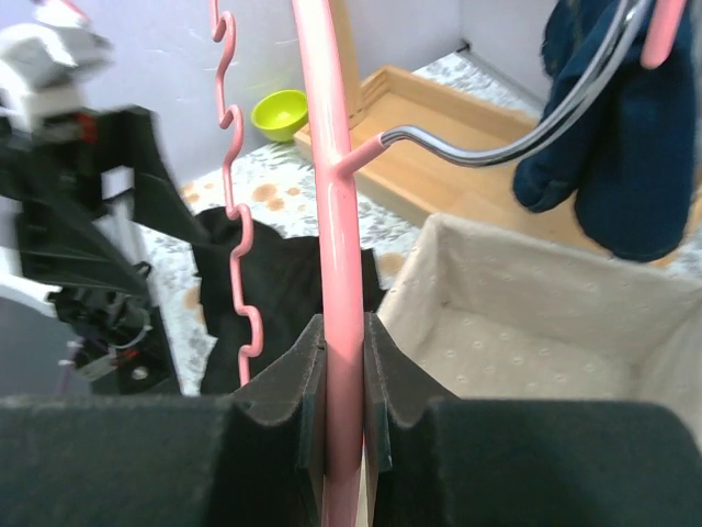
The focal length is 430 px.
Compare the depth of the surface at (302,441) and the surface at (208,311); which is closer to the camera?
surface at (302,441)
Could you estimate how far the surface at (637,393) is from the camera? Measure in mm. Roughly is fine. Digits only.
436
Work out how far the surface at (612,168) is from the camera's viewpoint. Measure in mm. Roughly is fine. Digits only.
292
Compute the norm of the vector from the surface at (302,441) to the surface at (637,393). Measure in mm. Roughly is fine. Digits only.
488
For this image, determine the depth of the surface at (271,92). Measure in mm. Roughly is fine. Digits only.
815
